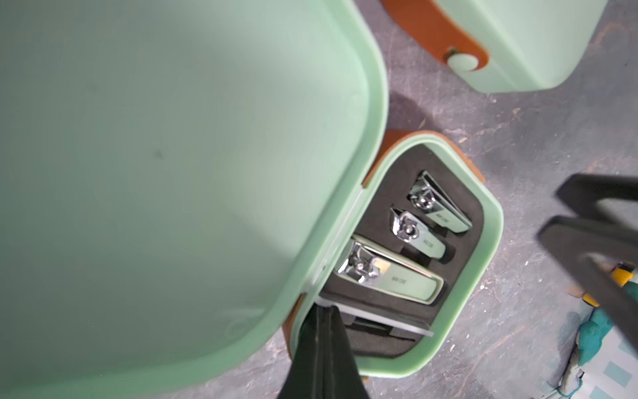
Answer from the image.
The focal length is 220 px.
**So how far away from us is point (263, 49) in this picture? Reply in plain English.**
It's about 2.3 inches away.

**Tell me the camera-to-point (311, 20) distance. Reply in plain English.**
2.4 inches or so.

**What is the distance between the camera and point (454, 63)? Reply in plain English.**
3.6 inches, roughly.

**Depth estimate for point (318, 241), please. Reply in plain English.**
It's 3.4 inches away.

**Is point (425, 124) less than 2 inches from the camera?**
no

